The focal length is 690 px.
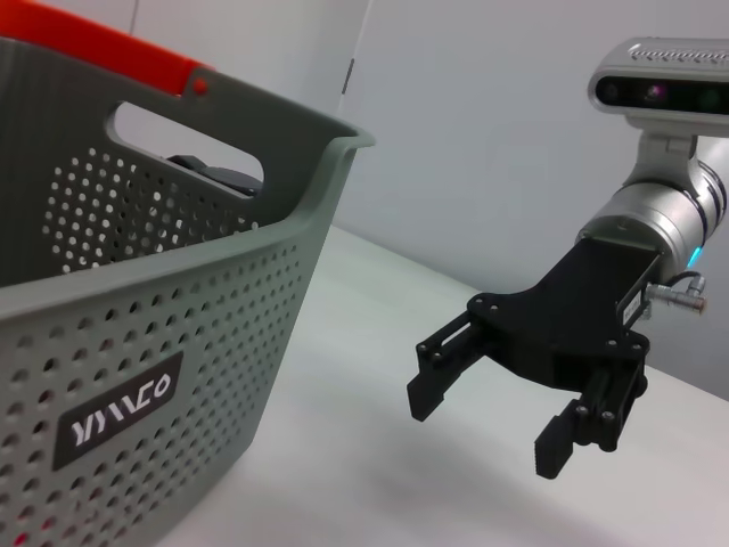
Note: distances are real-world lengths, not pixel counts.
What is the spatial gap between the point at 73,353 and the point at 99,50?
28.1 centimetres

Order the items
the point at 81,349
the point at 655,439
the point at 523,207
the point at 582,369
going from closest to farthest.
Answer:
the point at 81,349, the point at 582,369, the point at 655,439, the point at 523,207

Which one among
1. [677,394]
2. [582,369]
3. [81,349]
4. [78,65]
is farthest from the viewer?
[677,394]

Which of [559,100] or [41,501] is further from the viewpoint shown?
[559,100]

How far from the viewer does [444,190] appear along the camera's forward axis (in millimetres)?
843

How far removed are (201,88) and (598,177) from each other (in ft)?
1.724

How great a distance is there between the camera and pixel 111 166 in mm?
433

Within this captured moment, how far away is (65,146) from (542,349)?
31.2 centimetres

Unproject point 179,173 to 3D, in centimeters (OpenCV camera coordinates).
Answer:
(-10.6, -6.3, 41.8)

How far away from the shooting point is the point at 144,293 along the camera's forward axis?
213 mm

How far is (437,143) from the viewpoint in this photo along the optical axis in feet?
2.734

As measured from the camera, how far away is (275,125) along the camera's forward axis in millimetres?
387

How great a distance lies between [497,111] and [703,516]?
0.482m

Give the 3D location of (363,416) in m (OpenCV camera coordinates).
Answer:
(0.005, 0.096, 0.479)

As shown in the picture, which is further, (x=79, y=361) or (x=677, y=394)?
(x=677, y=394)

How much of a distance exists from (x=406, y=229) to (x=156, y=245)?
476 mm

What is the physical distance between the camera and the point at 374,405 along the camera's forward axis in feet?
1.634

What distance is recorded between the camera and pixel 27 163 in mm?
440

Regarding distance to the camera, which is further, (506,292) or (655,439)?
(506,292)

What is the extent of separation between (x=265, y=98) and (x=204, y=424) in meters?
0.186

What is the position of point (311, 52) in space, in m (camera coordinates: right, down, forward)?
(-0.050, -0.248, 0.767)

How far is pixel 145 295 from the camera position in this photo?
0.215 m

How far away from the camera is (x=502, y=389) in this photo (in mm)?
589
